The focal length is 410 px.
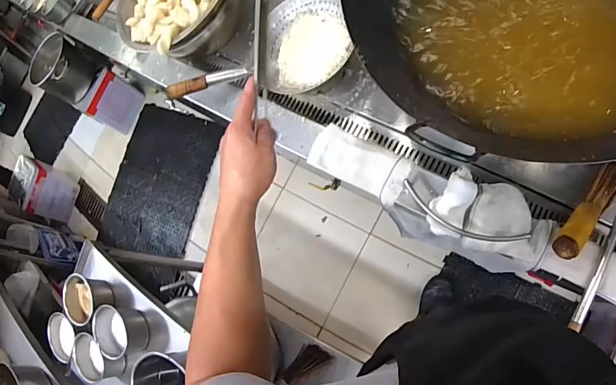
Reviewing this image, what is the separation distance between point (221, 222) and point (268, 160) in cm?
8.7

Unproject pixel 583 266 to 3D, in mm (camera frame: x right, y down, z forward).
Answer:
(478, 142, 601)

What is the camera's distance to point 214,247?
436mm

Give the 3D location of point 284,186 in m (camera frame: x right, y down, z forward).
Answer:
(-0.097, -0.025, 1.724)

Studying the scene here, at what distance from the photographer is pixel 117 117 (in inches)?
84.02

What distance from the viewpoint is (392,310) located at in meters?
1.449

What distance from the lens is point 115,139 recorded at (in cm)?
220.9

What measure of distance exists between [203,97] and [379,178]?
48.4cm

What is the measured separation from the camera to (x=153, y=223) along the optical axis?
195.9 centimetres

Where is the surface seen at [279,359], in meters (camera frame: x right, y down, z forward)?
(-0.125, 0.570, 1.348)

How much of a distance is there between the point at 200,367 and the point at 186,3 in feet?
2.634

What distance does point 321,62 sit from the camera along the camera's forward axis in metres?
0.866

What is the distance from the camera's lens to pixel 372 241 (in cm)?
154.7

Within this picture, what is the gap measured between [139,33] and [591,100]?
3.263 feet

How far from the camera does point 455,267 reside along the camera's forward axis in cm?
142.8

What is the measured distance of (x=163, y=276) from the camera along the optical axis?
6.172 feet

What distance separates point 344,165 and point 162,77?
1.922 feet
